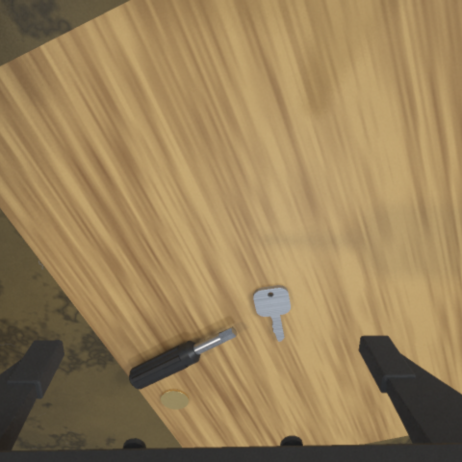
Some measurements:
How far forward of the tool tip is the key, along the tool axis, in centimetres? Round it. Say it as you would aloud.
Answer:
eleven centimetres
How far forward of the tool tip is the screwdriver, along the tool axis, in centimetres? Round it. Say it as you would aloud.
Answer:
eleven centimetres
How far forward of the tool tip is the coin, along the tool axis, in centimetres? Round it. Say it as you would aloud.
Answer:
thirteen centimetres
